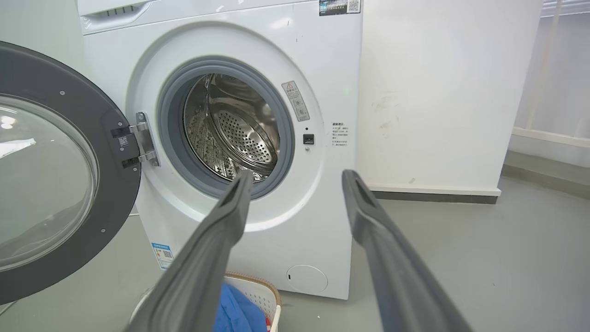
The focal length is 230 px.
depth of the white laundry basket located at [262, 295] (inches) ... 22.0
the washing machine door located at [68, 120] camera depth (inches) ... 16.8
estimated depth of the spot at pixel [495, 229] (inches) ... 34.4
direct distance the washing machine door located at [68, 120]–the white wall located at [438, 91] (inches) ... 44.6
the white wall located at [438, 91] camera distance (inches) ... 35.4
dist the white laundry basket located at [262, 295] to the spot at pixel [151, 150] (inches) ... 18.2
